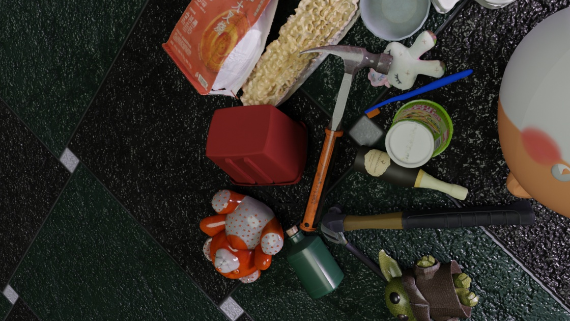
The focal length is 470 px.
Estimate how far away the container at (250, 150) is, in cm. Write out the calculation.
Opposite edges: (206, 145), (307, 145)
Physical span parallel to the image plane ≈ 17.8 cm
Span in the image = 307 - 206 = 101 px
Distance = focal length · physical span / span in the image = 470 · 17.8 / 101 = 82.8 cm
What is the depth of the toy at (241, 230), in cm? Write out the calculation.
Opposite edges: (202, 219), (274, 254)
Physical span parallel to the image plane ≈ 15.1 cm
Span in the image = √((274 - 202)² + (254 - 219)²) = 80 px
Distance = focal length · physical span / span in the image = 470 · 15.1 / 80 = 88.7 cm
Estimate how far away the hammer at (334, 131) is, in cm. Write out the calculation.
Opposite edges: (317, 47), (315, 230)
Physical span parallel to the image plane ≈ 29.3 cm
Span in the image = √((317 - 315)² + (230 - 47)²) = 183 px
Distance = focal length · physical span / span in the image = 470 · 29.3 / 183 = 75.3 cm
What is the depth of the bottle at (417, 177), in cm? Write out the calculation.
Opposite edges: (355, 156), (466, 195)
Physical span parallel to the image plane ≈ 19.1 cm
Span in the image = √((466 - 355)² + (195 - 156)²) = 118 px
Distance = focal length · physical span / span in the image = 470 · 19.1 / 118 = 76.1 cm
